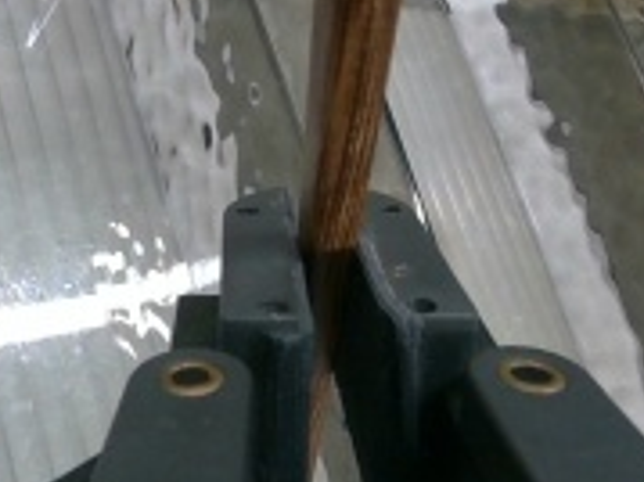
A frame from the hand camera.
- Which is more close to camera, the point at (214, 249) or the brown wooden chopstick at (357, 19)?
1: the brown wooden chopstick at (357, 19)
2: the point at (214, 249)
- 1
- I'm checking: the point at (462, 480) further than 6 cm from the camera?
1: Yes
2: No
- 1
- Looking at this photo, what's the depth of the point at (41, 178)?
1: 16.5 cm
2: 11.6 cm
3: 23.4 cm
4: 33.2 cm
- 3
- Distance between the point at (41, 178) and the brown wooden chopstick at (357, 19) please
1: 18.2 cm
2: 37.1 cm
3: 4.4 cm
4: 9.0 cm
- 1
- Depth to the point at (196, 426), please.
1: 2.7 cm
2: 6.4 cm
3: 4.2 cm
- 2
